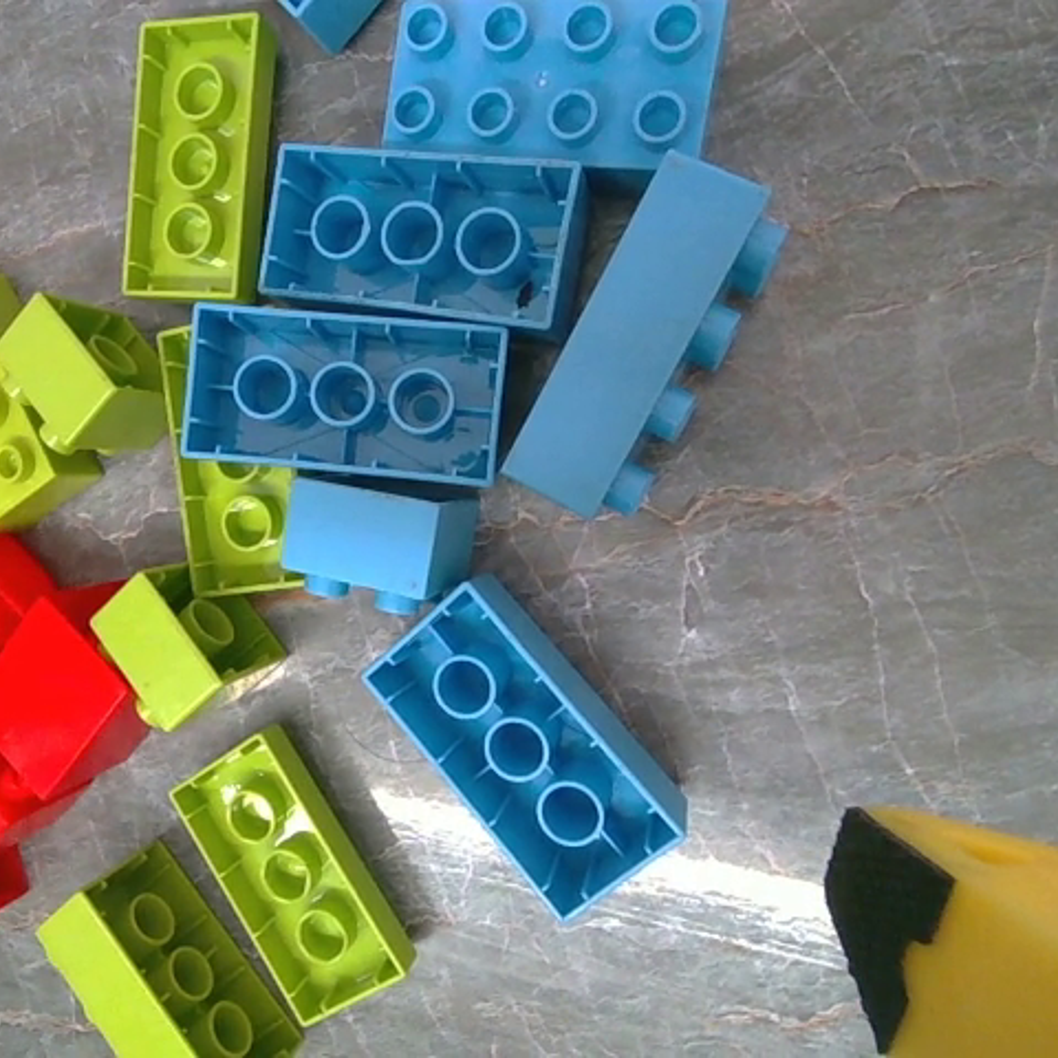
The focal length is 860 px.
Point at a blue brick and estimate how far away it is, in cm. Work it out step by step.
Position in the image: (576, 803)
Edges: (424, 619), (634, 872)
Apparent size = sqrt((634 - 424)^2 + (872 - 619)^2) = 329 px
Actual size: about 6.3 cm
Depth = focal length * actual size / apparent size = 860 * 6.3 / 329 = 16.5 cm
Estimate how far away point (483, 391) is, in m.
0.171
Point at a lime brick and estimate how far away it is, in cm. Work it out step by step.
Position in the image: (331, 937)
Edges: (225, 756), (363, 997)
Apparent size = sqrt((363 - 225)^2 + (997 - 756)^2) = 278 px
Actual size: about 6.4 cm
Depth = focal length * actual size / apparent size = 860 * 6.4 / 278 = 19.8 cm
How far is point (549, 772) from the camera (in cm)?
17.6
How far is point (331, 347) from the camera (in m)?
0.176
